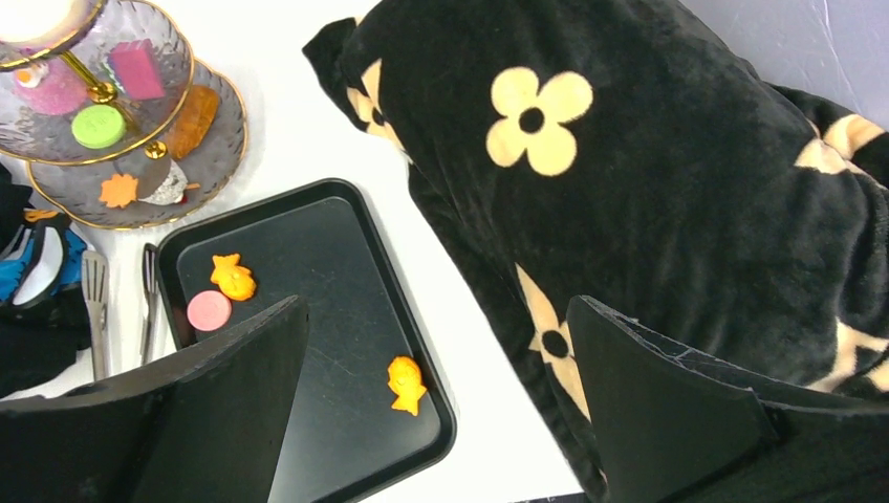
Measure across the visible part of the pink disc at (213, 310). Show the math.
Physical span ≈ 4.6 cm
Opposite edges: (188, 310), (231, 310)
Span in pixels = 231 − 188 = 43 px
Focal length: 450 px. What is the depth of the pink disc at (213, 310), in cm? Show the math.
Depth = focal length × physical span ÷ span in pixels = 450 × 4.6 ÷ 43 = 48.1 cm
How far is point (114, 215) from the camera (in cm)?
51.3
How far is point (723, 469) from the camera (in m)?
0.068
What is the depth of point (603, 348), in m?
0.118
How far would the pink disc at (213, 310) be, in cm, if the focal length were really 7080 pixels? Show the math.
Depth = focal length × physical span ÷ span in pixels = 7080 × 4.6 ÷ 43 = 757.4 cm
